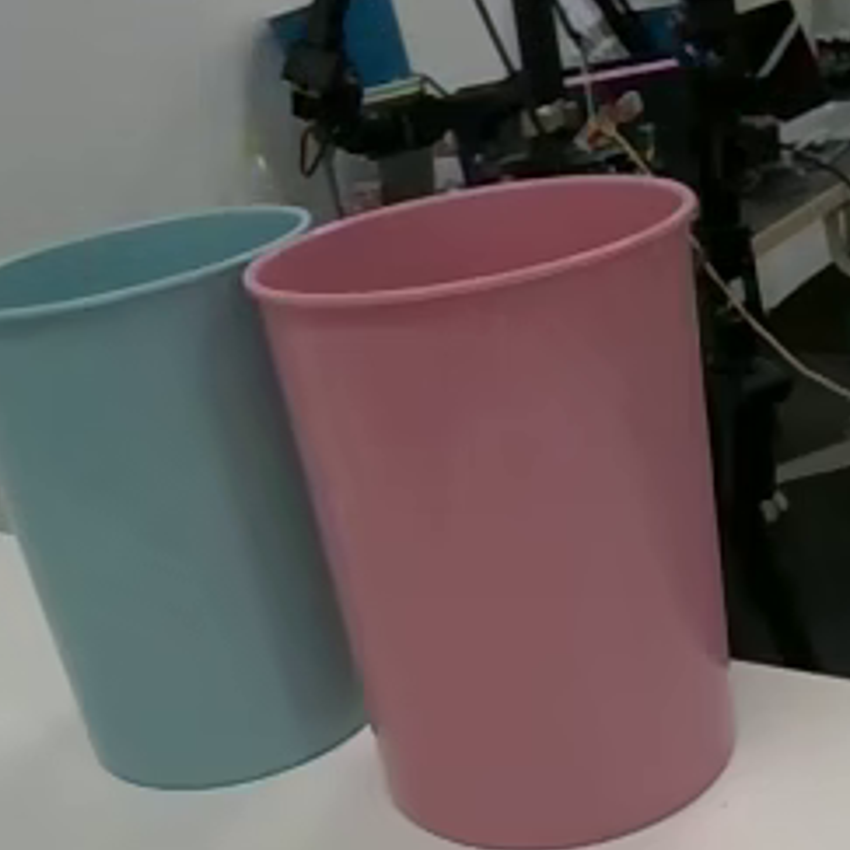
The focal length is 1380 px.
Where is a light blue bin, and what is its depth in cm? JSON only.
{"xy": [141, 445], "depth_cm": 53.5}
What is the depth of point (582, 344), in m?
0.44
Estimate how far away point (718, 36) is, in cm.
95.7
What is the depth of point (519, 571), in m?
0.47
